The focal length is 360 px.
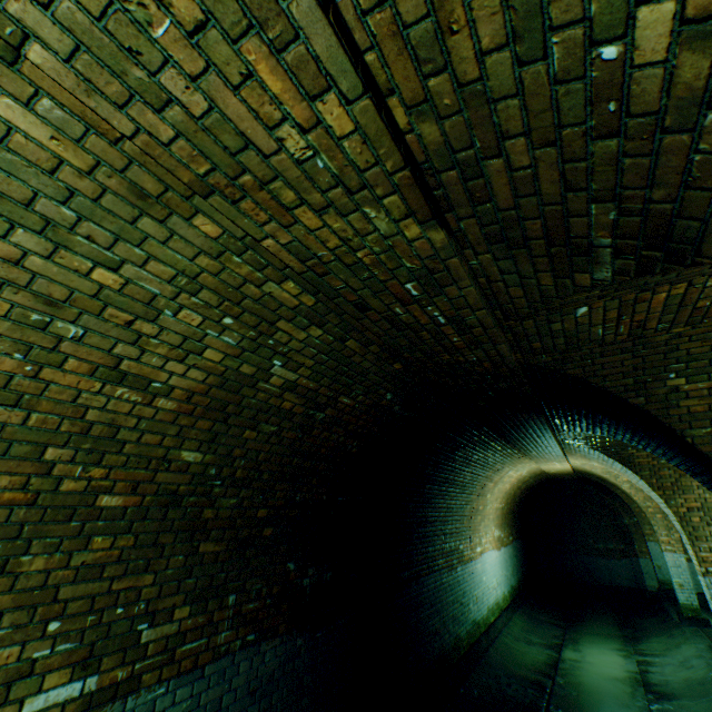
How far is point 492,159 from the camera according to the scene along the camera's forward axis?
1410 mm

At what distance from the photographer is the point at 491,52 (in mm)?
1058

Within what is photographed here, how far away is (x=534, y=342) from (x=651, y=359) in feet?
3.72

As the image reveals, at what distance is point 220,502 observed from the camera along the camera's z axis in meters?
3.12

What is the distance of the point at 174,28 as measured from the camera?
3.22 ft

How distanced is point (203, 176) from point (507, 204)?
1.31m

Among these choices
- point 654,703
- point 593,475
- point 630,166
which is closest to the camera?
point 630,166

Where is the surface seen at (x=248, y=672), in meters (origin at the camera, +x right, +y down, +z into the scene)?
(-0.98, 2.90, 3.26)

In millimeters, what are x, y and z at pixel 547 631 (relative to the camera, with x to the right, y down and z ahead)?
(5795, 8314, 10750)

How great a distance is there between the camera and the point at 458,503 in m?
8.58

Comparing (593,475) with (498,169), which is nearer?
(498,169)

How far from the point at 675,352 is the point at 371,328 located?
2733mm

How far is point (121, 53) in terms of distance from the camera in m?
1.04

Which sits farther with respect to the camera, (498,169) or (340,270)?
(340,270)

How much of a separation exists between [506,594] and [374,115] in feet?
47.5

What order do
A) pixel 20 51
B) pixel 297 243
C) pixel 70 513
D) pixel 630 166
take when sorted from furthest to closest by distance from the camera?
pixel 70 513 > pixel 297 243 > pixel 630 166 > pixel 20 51

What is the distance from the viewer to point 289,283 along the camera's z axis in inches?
87.1

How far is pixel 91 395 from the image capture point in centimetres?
212

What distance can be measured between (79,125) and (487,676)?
33.9ft

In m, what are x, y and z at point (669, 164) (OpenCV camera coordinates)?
(1.03, -0.63, 1.17)

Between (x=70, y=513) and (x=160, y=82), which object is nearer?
(x=160, y=82)

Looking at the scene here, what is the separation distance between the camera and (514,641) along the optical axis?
9.47m

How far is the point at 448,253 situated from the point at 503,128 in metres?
0.64
